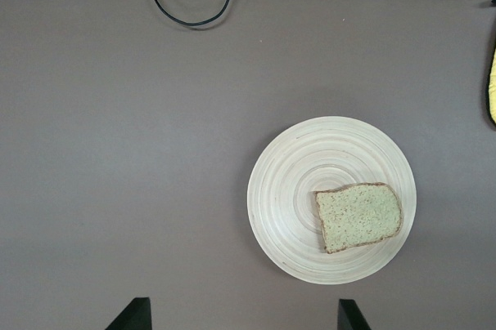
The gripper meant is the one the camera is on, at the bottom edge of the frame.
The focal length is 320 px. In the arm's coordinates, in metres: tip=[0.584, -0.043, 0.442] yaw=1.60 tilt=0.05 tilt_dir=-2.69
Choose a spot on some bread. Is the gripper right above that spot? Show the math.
Bread: at (361, 214)
Where the gripper would land: (264, 222)
Offset right in the image ≈ 0.175 m
Offset up in the image ≈ 0.011 m
Image right, in the arm's axes = (cos(yaw), sin(yaw)) = (cos(1.60), sin(1.60)) = (-0.029, 1.000)
Image up, in the arm's axes = (-sin(yaw), cos(yaw)) = (-1.000, -0.029)
Move = offset right × image right + offset up × image up = 0.175 × (-0.029, 1.000) + 0.011 × (-1.000, -0.029) = (-0.016, 0.175) m
New position = tip + move = (0.584, -0.043) + (-0.016, 0.175) = (0.568, 0.132) m
Distance to move = √((-0.016)² + 0.175²) = 0.176 m
Lined up (within 0.02 m)? 0.176 ≥ 0.02, so no
